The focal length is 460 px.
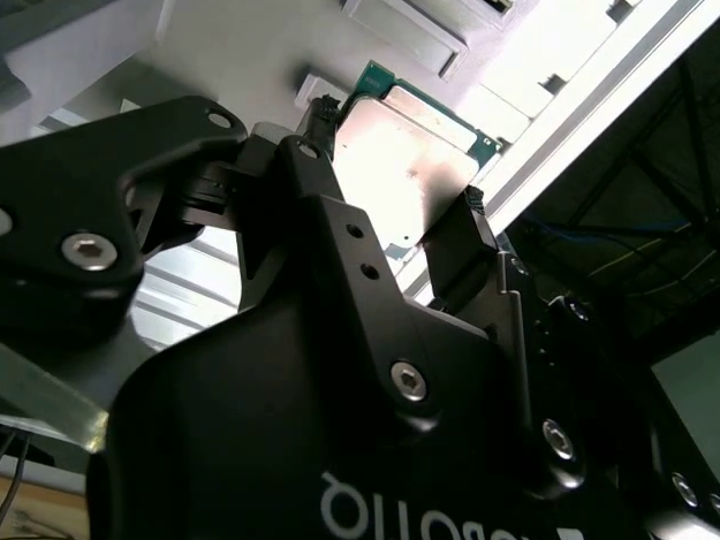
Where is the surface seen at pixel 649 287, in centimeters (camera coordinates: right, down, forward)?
(84.3, 5.1, 132.9)

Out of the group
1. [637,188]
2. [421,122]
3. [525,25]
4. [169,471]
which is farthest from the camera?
[637,188]

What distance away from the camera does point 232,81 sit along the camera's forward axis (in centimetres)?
22.6

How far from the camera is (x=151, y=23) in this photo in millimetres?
198

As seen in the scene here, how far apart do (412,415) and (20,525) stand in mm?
1207

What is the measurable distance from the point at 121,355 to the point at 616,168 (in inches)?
47.14

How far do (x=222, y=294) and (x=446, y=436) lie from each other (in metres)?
0.281

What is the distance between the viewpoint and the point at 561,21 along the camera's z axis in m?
0.211

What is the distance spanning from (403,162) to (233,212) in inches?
2.30

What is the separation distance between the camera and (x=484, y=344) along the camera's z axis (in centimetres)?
10.0

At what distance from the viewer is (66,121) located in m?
0.243

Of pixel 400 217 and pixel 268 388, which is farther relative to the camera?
pixel 400 217

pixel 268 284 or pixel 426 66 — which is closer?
pixel 268 284

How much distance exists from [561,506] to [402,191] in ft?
0.334

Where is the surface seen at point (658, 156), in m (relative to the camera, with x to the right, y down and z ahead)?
(0.687, -0.263, 1.048)

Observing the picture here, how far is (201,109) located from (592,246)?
4.255ft

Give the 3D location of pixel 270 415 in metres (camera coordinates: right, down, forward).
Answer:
(-0.013, 0.020, 0.063)

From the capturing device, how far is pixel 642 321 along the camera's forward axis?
1414 millimetres

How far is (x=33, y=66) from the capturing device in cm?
11.6

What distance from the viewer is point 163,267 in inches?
12.27

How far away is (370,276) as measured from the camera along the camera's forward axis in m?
0.088

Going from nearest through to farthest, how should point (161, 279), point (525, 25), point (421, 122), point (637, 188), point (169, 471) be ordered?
point (169, 471), point (421, 122), point (525, 25), point (161, 279), point (637, 188)

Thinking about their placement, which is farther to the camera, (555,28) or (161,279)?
(161,279)
